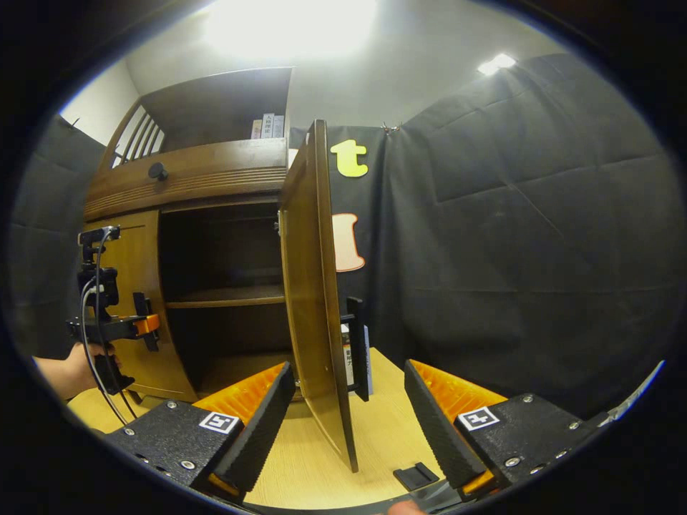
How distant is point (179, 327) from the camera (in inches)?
17.62

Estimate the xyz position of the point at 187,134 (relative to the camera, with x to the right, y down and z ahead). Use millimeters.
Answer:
(-674, -604, 682)

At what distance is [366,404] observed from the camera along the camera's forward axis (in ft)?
1.70

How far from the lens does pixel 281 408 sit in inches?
4.19

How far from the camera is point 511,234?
581mm

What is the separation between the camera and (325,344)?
0.622ft

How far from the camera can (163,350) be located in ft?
1.19

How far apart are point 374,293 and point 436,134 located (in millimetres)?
1014

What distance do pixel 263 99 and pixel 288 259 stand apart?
75.2 centimetres

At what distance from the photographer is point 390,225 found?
122.3 cm

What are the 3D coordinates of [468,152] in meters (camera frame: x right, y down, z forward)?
(0.493, -0.479, 0.731)

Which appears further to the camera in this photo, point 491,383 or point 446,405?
point 491,383

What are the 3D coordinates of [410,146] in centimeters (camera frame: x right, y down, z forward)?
(35.7, -68.4, 107.2)

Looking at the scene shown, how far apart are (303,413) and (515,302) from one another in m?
0.73

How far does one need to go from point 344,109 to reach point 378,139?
38.1 centimetres

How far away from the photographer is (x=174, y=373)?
0.37m

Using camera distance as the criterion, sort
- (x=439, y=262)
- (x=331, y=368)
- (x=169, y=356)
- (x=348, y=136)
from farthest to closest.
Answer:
(x=348, y=136) > (x=439, y=262) > (x=169, y=356) > (x=331, y=368)

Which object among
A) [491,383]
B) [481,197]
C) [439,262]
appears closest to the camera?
[491,383]

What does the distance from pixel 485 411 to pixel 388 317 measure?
3.774 ft

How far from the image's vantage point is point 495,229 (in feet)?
2.08

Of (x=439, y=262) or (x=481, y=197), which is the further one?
(x=439, y=262)

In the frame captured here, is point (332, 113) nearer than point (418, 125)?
No

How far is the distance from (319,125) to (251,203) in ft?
1.06
